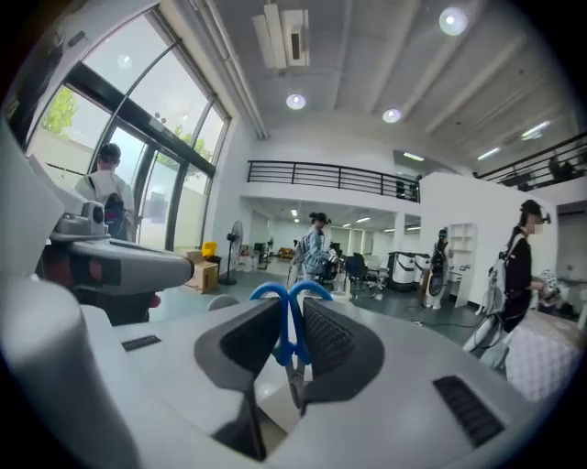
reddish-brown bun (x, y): Not in frame.
